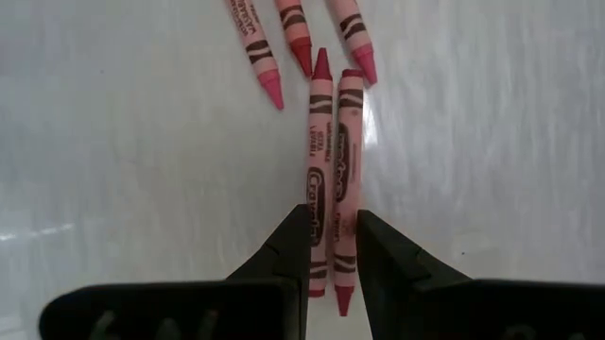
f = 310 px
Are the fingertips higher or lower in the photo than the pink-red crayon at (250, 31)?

Lower

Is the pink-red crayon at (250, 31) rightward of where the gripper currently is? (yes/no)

No

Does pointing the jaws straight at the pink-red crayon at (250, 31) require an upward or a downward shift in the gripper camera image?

Up

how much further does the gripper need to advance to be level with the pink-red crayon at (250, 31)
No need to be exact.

~4 cm

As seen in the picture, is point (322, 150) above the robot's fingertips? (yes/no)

Yes

